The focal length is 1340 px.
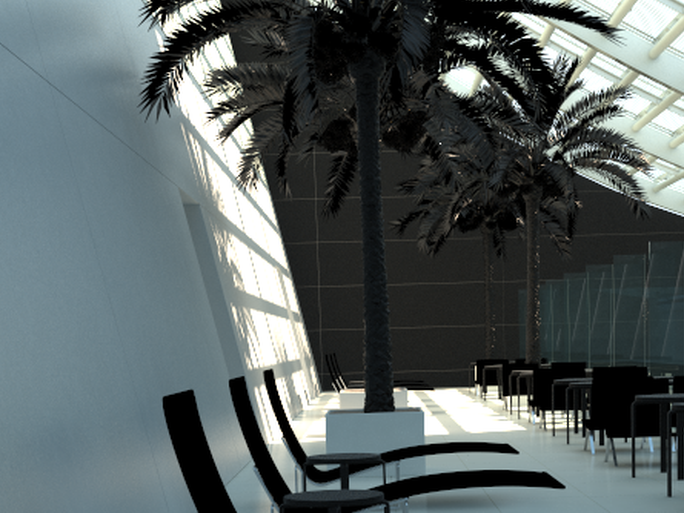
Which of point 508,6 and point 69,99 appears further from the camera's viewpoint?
point 508,6

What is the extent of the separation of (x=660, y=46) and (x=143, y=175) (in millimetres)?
14502

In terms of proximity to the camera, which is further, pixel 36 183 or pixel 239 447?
pixel 239 447

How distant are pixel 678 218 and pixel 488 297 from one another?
22.6 ft

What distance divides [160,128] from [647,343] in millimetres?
9421

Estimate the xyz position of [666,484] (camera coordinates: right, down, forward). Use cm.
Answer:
(293, 203, 1184)

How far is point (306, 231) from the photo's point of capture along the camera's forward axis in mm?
38888

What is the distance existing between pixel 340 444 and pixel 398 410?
3.40ft

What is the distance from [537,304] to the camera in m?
27.2

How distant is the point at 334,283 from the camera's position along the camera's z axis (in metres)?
38.8

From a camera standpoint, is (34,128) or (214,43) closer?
(34,128)

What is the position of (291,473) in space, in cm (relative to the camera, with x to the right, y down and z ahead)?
(-54, 227, 1402)

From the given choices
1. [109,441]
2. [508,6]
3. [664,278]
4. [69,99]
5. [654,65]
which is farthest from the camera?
[654,65]

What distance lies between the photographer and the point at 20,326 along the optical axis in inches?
277

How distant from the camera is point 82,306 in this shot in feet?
28.6

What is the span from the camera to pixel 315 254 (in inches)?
1529

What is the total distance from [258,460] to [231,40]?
31.9 metres

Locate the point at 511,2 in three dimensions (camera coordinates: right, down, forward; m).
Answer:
(1.71, -2.50, 14.17)

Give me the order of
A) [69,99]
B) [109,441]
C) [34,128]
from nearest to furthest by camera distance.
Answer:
[109,441] → [34,128] → [69,99]

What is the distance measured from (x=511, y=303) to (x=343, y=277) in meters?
4.84

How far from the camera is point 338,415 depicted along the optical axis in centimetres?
1344

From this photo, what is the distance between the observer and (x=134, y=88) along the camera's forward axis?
1458 cm

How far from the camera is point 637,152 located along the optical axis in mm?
27211
